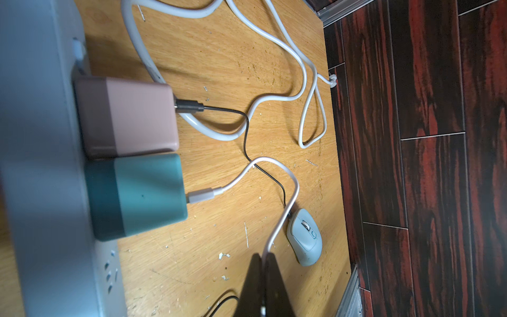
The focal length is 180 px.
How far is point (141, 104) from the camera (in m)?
0.101
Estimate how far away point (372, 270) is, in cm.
55.0
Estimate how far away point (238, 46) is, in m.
0.236
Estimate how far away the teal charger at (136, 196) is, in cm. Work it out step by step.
True size ≈ 4.0 cm
Edge pixels: (130, 156), (142, 232)
Apparent size = sqrt((142 - 130)^2 + (232 - 156)^2) = 77 px
Depth = focal length * true size / apparent size = 180 * 4.0 / 77 = 9.4 cm
